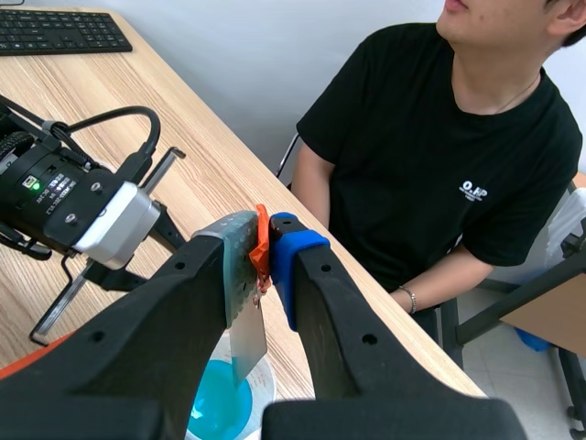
Q: Distance from camera: which is greater, the surface at (335, 17) or the surface at (385, 146)?
A: The surface at (335, 17) is further.
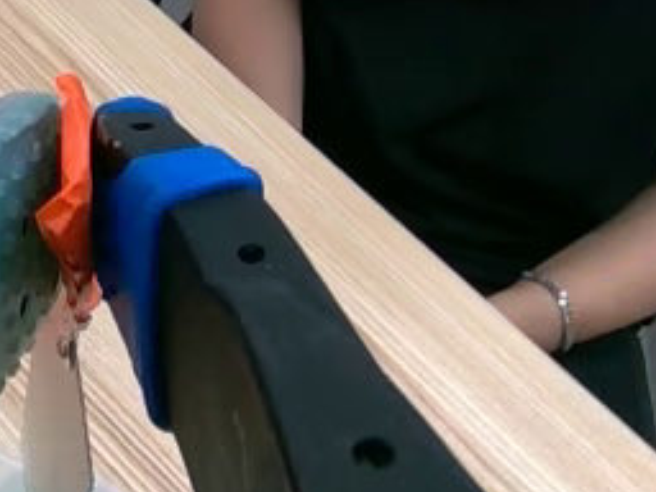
Q: Distance from camera: which is greater, the surface at (421, 370) or the surface at (257, 311)?
A: The surface at (421, 370) is further.
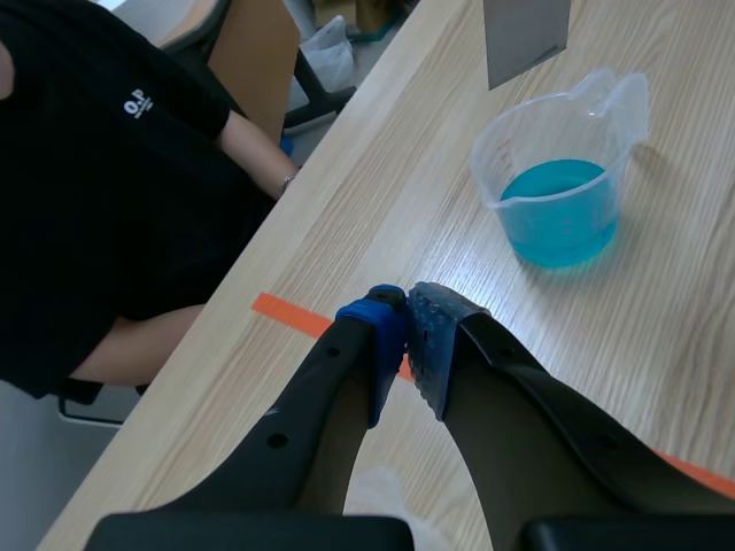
Q: Distance from camera: which is greater, the surface at (683, 212) or the surface at (538, 35)?
A: The surface at (683, 212) is further.
